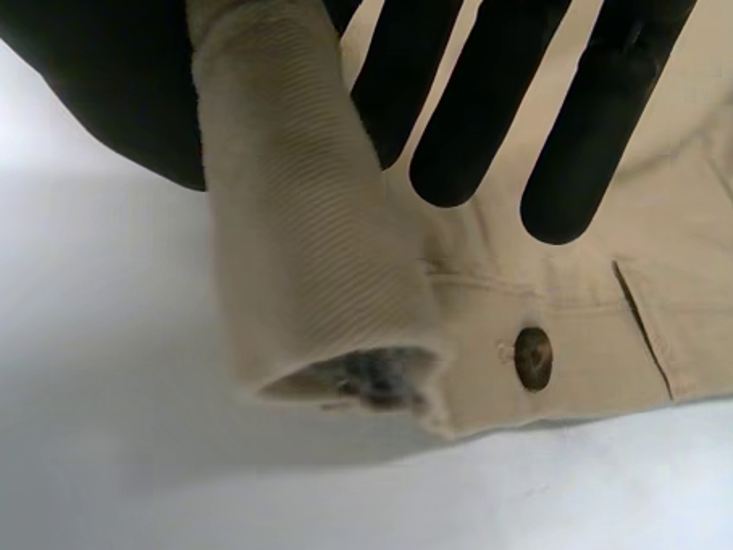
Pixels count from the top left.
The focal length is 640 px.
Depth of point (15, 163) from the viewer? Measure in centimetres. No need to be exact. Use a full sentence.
Along the camera's viewing axis, point (15, 163) is 16 cm out.

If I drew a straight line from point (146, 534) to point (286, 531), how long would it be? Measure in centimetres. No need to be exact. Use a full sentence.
Measured point to point, point (146, 534) and point (286, 531) are 3 cm apart.

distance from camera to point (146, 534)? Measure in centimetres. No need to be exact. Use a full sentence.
In camera coordinates, point (146, 534) has a depth of 15 cm.

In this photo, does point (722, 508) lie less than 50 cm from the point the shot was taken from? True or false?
true

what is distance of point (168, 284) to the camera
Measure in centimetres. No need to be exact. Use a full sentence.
From the lens, point (168, 284) is about 17 cm away.

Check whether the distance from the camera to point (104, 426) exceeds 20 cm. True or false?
false

